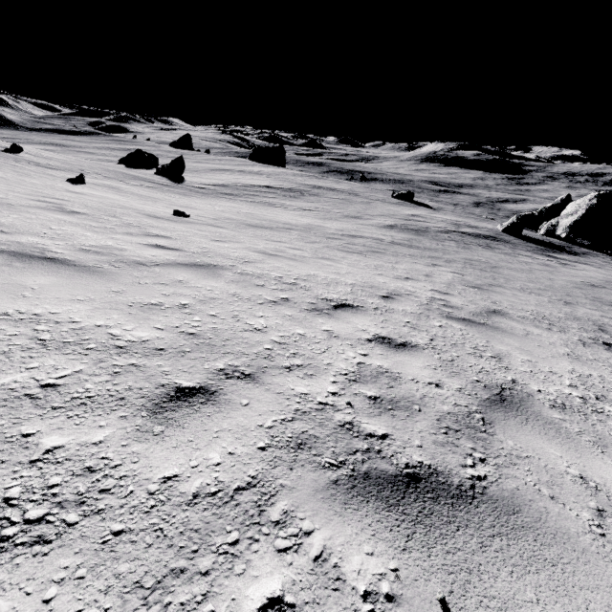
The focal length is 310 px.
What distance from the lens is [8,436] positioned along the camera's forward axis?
128 cm

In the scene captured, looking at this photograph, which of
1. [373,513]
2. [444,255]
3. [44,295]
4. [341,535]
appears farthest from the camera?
[444,255]

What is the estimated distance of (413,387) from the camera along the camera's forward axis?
2648 millimetres

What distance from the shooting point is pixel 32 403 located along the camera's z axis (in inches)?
58.2

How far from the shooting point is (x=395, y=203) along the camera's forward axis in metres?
36.4

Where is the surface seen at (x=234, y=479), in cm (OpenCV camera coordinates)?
(-32, 78, 137)

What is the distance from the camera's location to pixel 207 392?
1889mm

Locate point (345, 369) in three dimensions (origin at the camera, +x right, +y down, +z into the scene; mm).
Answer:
(344, 552, 2654)

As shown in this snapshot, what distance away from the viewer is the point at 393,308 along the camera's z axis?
15.8ft

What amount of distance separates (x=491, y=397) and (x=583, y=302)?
34.2 feet

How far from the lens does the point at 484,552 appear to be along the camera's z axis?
1374 mm

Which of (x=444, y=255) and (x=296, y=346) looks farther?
(x=444, y=255)

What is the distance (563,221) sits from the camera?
3238cm

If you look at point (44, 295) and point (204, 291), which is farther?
point (204, 291)

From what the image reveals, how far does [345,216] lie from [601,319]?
16578 mm

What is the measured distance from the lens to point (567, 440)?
2.48 meters

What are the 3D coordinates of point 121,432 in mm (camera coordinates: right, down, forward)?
(-871, 600, 1448)

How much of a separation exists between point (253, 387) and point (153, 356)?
2.40 ft

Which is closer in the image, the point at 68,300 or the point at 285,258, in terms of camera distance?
the point at 68,300

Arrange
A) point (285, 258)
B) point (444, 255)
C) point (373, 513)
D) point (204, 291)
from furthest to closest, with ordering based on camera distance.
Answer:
point (444, 255) > point (285, 258) > point (204, 291) > point (373, 513)

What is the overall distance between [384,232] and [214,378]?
57.8 feet

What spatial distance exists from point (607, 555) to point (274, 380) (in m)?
2.01

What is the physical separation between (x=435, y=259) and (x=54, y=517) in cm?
1325
